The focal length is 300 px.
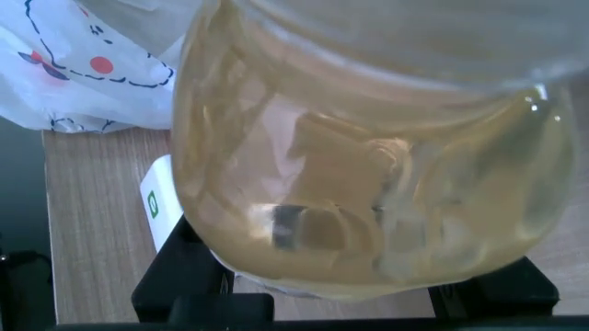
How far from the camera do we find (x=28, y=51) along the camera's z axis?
0.19 metres

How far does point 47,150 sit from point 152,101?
0.269 ft

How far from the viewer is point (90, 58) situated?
20.5 centimetres

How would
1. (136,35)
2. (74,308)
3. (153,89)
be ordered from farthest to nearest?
(136,35), (153,89), (74,308)

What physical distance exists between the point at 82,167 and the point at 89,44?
8.9 cm

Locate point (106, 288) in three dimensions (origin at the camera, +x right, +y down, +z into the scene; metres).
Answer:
(-0.126, 0.084, 0.201)

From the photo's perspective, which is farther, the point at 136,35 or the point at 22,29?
the point at 136,35

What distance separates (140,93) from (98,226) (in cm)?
10.2

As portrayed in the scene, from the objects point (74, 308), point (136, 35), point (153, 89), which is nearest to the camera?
point (74, 308)

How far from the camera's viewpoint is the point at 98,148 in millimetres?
238

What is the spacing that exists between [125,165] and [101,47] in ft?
0.29

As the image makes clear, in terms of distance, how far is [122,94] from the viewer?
22.1 centimetres

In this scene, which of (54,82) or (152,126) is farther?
(152,126)

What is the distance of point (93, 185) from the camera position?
224 mm

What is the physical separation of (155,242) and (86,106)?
108mm

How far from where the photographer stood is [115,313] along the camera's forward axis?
198 millimetres

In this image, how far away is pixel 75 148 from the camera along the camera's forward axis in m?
0.23

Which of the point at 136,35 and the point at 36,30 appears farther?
the point at 136,35

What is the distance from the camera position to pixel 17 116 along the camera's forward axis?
21.4 cm

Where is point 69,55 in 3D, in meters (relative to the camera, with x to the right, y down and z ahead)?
(-0.149, -0.072, 0.199)

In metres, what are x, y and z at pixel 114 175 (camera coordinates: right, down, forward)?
(-0.140, 0.009, 0.235)

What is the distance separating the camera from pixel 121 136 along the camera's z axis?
0.25 m

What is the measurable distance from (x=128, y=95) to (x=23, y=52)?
0.06 meters
